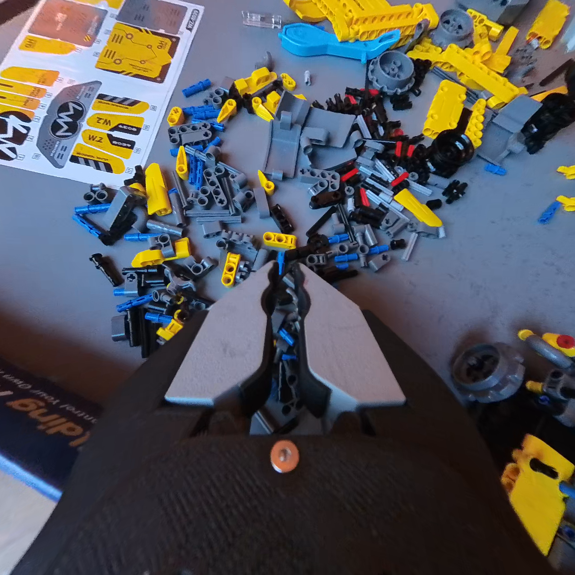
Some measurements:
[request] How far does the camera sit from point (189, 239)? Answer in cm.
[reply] About 16.9 cm.
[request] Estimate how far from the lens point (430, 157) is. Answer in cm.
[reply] Roughly 18.8 cm.
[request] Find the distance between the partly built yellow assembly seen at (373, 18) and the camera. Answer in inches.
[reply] It's roughly 8.2 in from the lens.
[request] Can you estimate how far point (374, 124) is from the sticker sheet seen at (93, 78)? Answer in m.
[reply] I get 0.226 m.
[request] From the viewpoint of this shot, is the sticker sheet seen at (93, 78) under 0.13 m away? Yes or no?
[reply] no
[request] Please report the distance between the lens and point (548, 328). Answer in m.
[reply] About 0.176 m from the camera.
